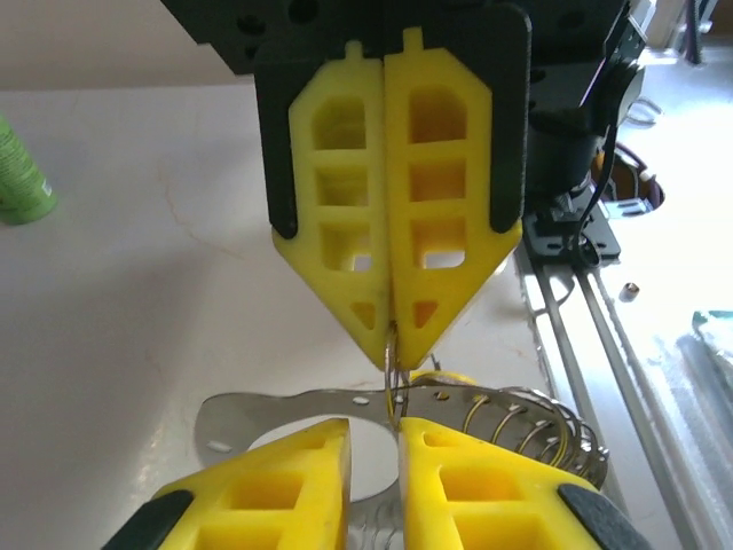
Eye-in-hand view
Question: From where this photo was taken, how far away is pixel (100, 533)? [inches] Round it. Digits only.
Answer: 9

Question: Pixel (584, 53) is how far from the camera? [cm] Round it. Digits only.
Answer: 11

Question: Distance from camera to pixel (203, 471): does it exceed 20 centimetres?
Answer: No

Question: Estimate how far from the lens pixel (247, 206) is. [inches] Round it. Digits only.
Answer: 16

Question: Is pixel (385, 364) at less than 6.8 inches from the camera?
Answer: Yes

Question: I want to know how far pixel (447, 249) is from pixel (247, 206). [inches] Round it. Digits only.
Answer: 14

